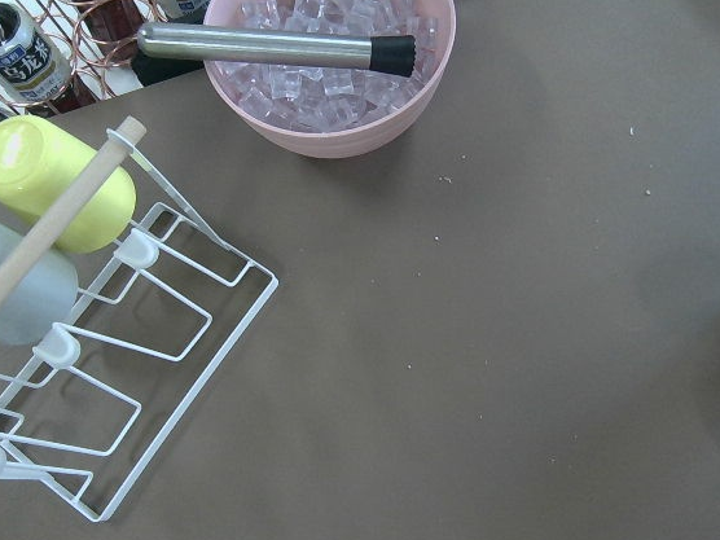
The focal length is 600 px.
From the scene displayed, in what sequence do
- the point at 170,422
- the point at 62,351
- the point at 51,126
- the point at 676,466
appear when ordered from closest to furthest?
the point at 62,351 < the point at 51,126 < the point at 676,466 < the point at 170,422

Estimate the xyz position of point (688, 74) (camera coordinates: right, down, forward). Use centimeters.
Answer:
(29.3, -17.5, 53.0)

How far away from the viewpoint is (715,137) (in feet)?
1.664

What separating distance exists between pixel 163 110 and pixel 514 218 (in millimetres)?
340

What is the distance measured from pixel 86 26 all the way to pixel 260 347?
431 millimetres

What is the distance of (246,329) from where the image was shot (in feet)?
1.631

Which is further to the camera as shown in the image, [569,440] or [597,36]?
[597,36]

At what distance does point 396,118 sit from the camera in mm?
450

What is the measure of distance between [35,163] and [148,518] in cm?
26.8

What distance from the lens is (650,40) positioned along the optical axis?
0.545m

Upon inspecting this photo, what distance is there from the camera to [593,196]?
50.2 centimetres

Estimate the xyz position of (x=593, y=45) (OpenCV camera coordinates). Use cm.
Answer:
(21.5, -20.6, 55.0)

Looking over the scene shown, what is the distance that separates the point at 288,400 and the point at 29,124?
0.260m

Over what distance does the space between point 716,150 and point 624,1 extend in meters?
0.171

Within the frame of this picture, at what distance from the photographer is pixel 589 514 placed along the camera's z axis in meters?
0.423

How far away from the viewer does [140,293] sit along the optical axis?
517 mm

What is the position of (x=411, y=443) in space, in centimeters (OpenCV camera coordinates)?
(3.9, 13.2, 45.3)

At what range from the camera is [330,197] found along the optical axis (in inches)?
20.80

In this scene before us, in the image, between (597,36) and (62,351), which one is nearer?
(62,351)

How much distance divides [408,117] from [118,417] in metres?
0.330

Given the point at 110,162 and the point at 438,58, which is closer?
the point at 110,162

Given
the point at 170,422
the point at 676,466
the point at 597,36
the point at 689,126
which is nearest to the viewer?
the point at 676,466

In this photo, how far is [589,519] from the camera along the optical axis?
422 mm
